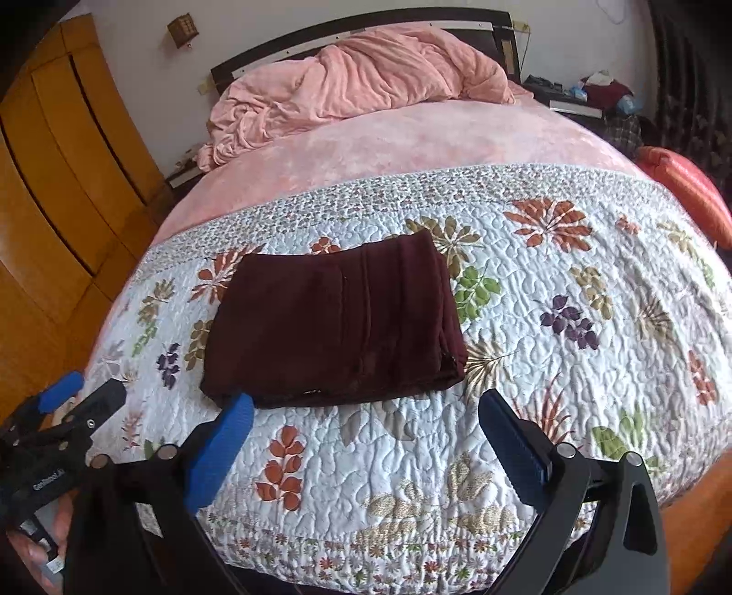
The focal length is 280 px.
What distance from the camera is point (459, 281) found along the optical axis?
368mm

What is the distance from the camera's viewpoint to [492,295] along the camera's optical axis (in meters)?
0.342

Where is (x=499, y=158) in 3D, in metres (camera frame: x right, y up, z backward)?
(0.326, 0.373, -0.556)

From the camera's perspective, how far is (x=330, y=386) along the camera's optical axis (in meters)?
0.277

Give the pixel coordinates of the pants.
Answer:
[334,320]

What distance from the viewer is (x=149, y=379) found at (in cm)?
39.0

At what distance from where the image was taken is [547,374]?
264 mm

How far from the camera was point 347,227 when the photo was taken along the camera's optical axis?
489 mm

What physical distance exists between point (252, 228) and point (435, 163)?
1.475ft

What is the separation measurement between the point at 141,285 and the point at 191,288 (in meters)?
0.272

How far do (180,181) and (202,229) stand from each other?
4.303ft

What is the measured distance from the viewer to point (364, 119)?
93.6cm

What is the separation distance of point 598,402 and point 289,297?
396 mm

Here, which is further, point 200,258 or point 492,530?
point 200,258

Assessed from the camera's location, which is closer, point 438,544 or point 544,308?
point 438,544

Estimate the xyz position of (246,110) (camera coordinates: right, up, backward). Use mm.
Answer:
(-549, 926, -960)

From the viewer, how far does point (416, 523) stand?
0.672 ft

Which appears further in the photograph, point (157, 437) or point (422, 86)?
point (422, 86)
